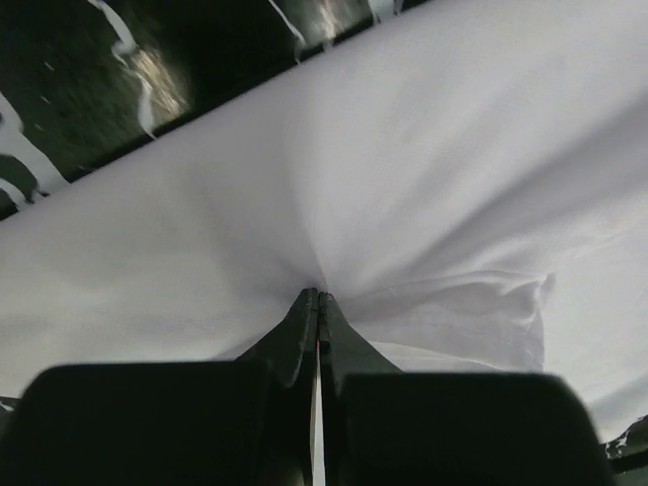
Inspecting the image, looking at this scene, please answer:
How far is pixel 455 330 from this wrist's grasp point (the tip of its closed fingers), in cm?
6.1

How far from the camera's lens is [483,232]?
0.477 feet

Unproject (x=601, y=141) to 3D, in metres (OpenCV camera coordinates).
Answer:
(0.095, -0.036, 0.134)

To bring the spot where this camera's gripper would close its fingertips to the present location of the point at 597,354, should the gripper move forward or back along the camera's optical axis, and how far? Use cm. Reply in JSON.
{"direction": "forward", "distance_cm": 7.9}

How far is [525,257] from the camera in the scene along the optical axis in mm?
153

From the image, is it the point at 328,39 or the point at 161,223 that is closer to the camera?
the point at 328,39

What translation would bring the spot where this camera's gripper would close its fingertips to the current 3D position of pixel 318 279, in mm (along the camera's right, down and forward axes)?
(-1, -7, -1)

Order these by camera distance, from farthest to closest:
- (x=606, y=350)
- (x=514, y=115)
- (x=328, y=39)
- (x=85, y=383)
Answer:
(x=606, y=350) > (x=514, y=115) > (x=328, y=39) > (x=85, y=383)

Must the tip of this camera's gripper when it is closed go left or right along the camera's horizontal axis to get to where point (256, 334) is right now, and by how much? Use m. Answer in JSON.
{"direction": "left", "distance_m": 0.026}

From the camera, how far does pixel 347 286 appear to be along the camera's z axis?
152 mm

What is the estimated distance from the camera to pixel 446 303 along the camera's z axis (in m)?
0.162

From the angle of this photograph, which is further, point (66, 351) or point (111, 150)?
point (66, 351)

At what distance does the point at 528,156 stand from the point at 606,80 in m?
0.030

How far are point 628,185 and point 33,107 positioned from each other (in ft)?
0.620

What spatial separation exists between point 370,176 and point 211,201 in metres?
0.050

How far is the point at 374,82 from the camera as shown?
0.109 m

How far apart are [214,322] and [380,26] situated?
115 millimetres

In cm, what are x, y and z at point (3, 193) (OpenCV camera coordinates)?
(-9.1, -1.5, 11.0)

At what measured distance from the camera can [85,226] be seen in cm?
11.9

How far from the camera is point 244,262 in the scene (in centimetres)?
13.7

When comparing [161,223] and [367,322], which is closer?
[161,223]

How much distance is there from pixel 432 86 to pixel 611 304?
160 millimetres

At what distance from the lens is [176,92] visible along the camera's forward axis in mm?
102

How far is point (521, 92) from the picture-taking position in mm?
119

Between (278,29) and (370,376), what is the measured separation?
3.62 inches

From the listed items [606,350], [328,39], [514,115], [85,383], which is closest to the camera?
[85,383]

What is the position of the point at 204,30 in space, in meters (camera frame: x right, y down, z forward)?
(-0.029, -0.052, 0.095)
